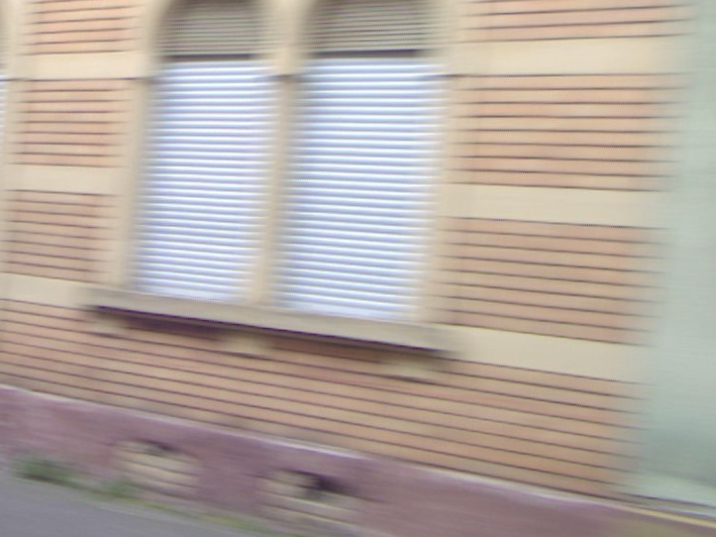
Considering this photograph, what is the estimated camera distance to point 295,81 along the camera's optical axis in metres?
6.64

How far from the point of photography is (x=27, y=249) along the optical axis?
7.12 meters

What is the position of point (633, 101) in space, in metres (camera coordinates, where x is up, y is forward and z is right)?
(0.87, 5.99, 1.44)

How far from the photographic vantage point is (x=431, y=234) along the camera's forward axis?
6.24m

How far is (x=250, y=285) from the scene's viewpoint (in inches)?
259

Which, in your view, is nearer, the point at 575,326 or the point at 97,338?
the point at 575,326

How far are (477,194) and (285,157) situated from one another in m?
1.25

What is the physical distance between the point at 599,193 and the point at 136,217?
9.81 ft

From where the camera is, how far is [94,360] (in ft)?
22.6

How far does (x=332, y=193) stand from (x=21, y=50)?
268cm

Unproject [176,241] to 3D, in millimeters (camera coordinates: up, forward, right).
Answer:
(185, 6955, -1270)

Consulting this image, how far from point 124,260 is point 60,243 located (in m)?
0.58

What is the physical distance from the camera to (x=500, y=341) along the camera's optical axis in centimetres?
610

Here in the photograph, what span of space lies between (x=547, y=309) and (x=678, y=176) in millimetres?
939

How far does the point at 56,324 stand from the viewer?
7017 mm

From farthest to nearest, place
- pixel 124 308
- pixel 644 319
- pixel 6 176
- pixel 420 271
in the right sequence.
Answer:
pixel 6 176, pixel 124 308, pixel 420 271, pixel 644 319

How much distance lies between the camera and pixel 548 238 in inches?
239

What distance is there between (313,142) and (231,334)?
1.33 metres

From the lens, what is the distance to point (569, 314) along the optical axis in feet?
19.6

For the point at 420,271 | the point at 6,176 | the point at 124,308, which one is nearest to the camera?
the point at 420,271

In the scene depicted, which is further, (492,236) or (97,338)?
(97,338)

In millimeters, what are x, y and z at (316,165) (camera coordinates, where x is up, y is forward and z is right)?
(653, 6689, -287)

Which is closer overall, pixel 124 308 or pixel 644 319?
pixel 644 319
